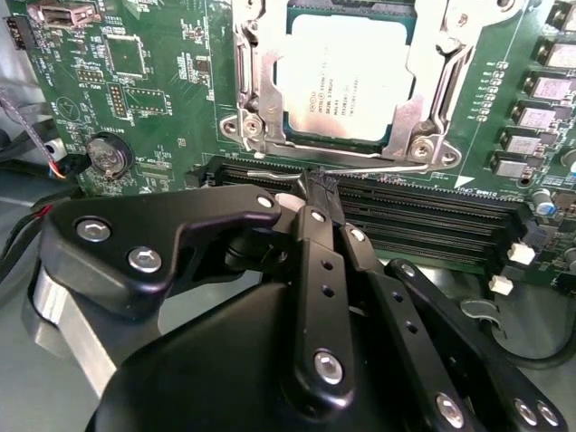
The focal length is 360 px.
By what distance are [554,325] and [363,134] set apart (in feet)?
0.411

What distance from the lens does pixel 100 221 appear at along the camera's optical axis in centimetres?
7.7

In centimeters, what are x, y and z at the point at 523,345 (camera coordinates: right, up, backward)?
(10.3, -5.7, -15.6)

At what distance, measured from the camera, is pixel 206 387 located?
59 millimetres

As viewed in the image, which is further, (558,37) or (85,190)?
(85,190)

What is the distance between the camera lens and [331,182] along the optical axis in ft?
0.493

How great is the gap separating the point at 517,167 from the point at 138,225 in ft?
0.441

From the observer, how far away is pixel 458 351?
94 mm

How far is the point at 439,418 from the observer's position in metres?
0.061

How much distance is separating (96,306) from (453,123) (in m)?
0.132

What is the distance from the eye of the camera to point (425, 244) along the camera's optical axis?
173mm

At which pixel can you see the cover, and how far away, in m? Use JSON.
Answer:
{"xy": [269, 105], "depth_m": 0.142}

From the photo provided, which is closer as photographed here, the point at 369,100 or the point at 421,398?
the point at 421,398

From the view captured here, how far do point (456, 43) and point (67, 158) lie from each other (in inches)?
7.35

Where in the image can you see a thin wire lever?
[391, 169]

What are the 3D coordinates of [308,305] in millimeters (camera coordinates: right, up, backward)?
(4, -19, -76)

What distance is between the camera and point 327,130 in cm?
14.2

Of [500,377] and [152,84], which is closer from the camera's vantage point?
[500,377]

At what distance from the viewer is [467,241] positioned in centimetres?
16.4
